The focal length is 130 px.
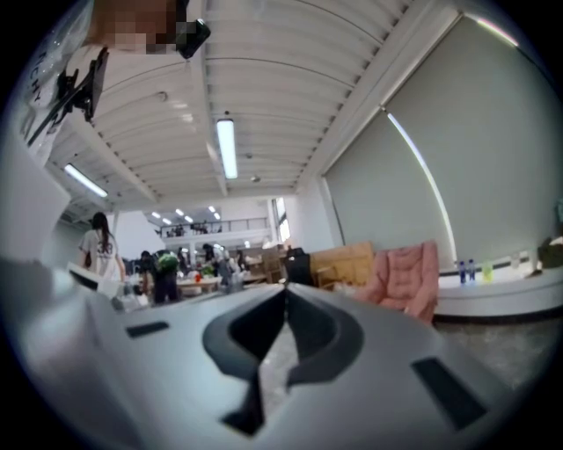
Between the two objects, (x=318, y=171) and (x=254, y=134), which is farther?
(x=318, y=171)

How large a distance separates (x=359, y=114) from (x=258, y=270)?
4331 mm

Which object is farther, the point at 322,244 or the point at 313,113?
the point at 322,244

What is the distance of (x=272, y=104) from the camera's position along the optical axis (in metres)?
1.358

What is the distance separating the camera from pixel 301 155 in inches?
96.37

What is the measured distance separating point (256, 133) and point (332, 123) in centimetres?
120.5

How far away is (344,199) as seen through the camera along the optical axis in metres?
2.161

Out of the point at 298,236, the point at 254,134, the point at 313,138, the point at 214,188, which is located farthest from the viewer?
the point at 298,236

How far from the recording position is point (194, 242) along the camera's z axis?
349.9cm

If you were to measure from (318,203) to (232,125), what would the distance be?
2025 mm

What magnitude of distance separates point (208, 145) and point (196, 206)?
1803 millimetres

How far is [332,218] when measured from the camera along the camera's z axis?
7.893 feet

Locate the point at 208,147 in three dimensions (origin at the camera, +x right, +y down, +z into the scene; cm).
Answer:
(-109.1, -107.4, 160.2)

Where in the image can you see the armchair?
(409, 277)

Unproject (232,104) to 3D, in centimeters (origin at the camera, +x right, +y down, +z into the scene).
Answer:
(-63.9, -144.6, 124.1)

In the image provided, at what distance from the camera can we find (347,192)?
2.083m

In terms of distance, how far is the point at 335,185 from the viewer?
7.694ft

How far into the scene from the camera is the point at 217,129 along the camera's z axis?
1237mm
